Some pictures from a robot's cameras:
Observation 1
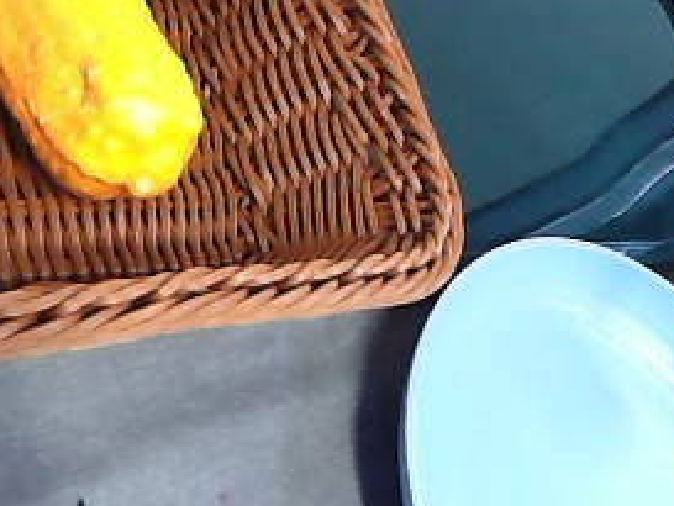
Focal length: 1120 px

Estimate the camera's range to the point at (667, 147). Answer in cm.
Approximately 53.3 centimetres.
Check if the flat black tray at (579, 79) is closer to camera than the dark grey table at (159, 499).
No
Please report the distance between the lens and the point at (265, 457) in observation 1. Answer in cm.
That's 33.9 centimetres.
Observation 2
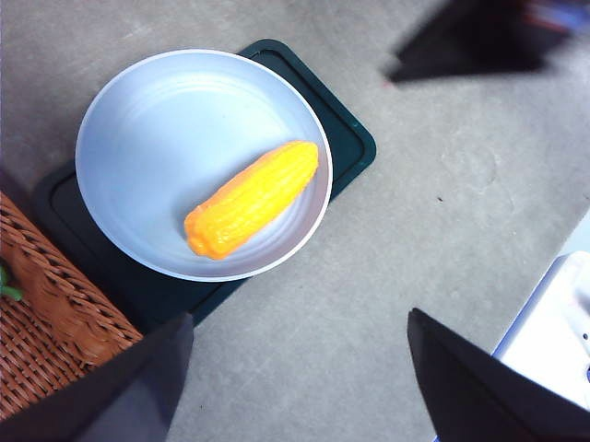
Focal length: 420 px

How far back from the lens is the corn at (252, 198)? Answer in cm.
Estimated at 33.6 centimetres.
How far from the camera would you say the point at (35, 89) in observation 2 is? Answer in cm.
It's roughly 35.8 centimetres from the lens.
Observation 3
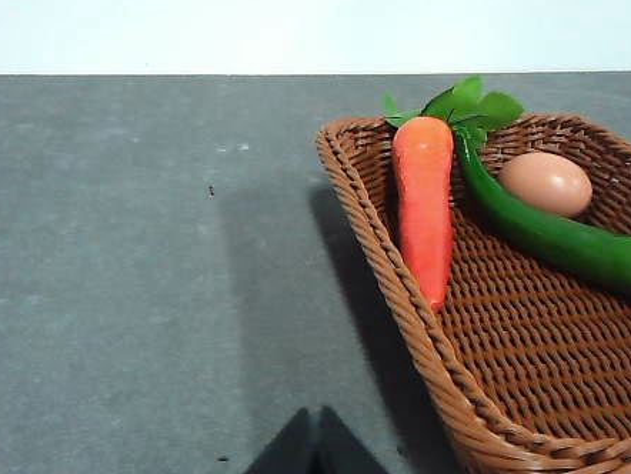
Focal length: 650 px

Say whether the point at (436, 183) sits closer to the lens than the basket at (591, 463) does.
No
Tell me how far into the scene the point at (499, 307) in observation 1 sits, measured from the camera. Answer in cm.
Around 41.2 centimetres.
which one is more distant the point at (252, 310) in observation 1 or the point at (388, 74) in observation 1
That's the point at (388, 74) in observation 1.
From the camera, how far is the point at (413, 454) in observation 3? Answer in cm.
Maybe 27.4 centimetres.
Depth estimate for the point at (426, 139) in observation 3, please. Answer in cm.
I'd say 40.0 centimetres.
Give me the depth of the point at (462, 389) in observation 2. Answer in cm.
The camera is 8.8 centimetres from the point at (462, 389) in observation 2.
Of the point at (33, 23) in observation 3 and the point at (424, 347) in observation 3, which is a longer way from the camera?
I'd go with the point at (33, 23) in observation 3.
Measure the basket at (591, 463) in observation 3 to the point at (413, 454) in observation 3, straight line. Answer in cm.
Roughly 9.5 centimetres.
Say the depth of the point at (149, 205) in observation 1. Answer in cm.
Looks like 34.5 centimetres.
